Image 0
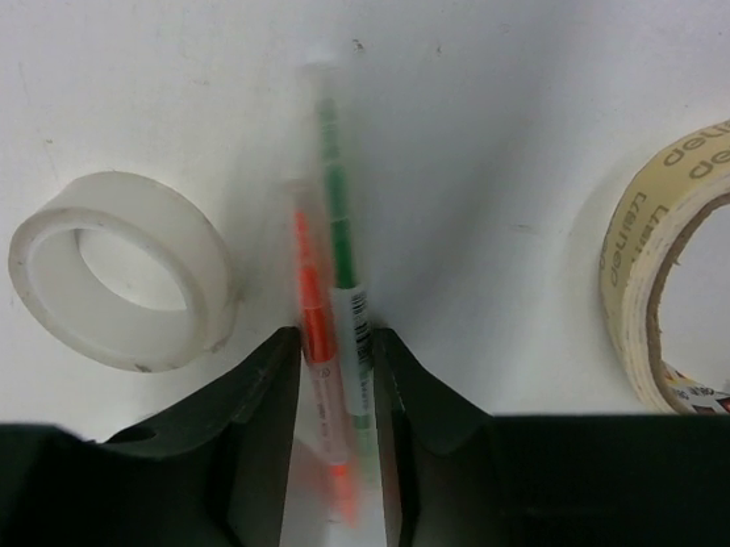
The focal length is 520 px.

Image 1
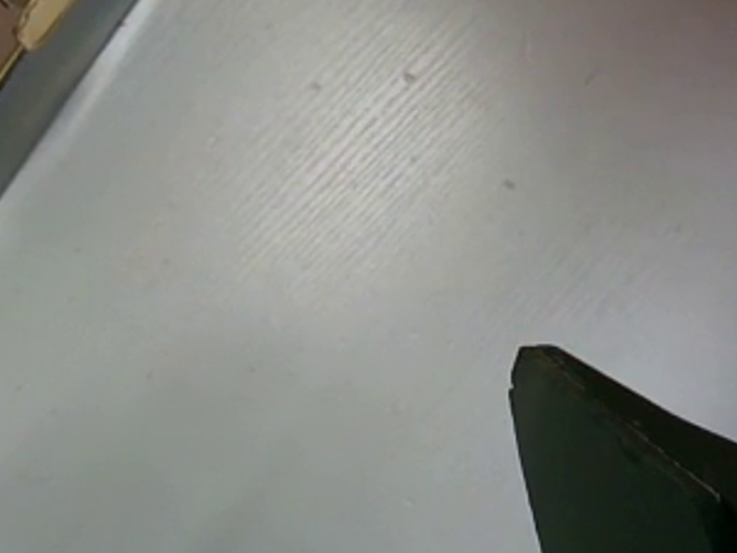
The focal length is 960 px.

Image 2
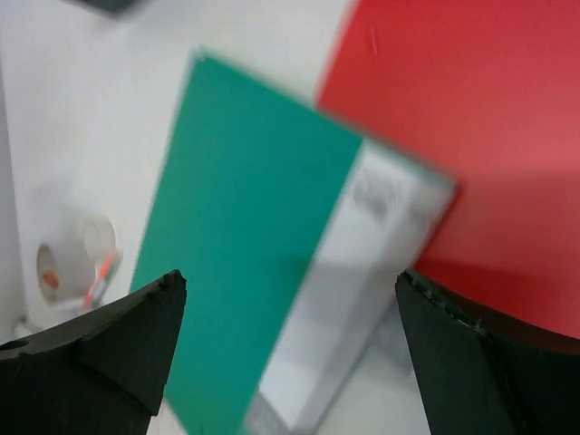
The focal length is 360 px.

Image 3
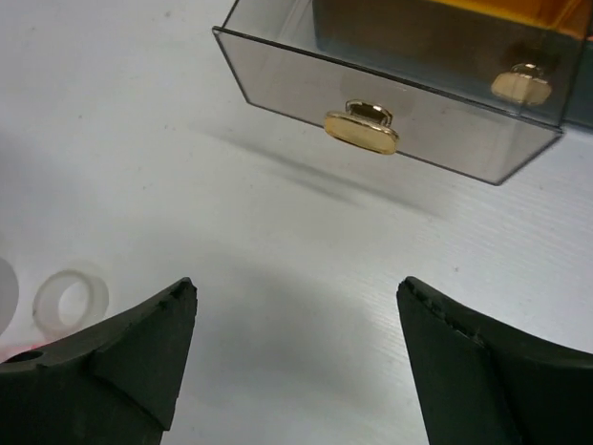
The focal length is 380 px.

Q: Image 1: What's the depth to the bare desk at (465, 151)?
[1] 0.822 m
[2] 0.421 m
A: 2
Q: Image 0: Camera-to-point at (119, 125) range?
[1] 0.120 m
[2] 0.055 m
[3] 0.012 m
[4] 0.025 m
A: 1
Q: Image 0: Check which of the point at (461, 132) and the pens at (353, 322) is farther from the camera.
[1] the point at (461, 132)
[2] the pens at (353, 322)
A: 2
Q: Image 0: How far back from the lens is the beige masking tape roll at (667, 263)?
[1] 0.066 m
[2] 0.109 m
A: 2
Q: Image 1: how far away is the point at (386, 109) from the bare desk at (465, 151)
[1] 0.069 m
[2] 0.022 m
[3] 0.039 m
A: 3
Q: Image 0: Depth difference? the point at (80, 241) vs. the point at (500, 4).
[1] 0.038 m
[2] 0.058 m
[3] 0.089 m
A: 1
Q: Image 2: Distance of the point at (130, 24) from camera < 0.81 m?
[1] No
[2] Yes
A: 2
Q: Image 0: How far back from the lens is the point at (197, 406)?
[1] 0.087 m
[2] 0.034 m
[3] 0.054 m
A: 1
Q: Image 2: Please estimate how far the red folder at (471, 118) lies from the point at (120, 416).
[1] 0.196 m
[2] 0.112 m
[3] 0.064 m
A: 1
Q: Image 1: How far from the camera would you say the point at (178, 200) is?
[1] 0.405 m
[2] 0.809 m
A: 1
